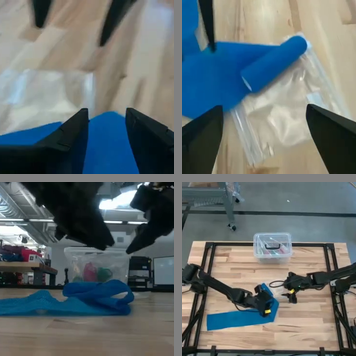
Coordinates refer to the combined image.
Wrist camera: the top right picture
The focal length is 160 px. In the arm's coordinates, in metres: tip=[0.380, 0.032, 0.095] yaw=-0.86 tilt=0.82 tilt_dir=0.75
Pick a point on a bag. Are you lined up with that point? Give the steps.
Bag: at (289, 116)
Spot straight below the gripper: (261, 135)
Offset right in the picture ≈ 0.038 m
Offset up in the picture ≈ 0.024 m
Picture right, in the arm's axes = (cos(yaw), sin(yaw)) = (cos(-0.86), sin(-0.86)) = (0.652, -0.758)
Picture up, in the arm's axes = (-sin(yaw), cos(yaw)) = (0.758, 0.652)
Move = offset right · picture right + offset up · picture up = 0.038 · (0.652, -0.758) + 0.024 · (0.758, 0.652) = (0.043, -0.013) m
Target = tip + move = (0.380, 0.032) + (0.043, -0.013) = (0.423, 0.019) m
Length of the move = √(0.043² + (-0.013)²) = 0.045 m
Lined up (within 0.02 m)? 0.045 ≥ 0.02, so no
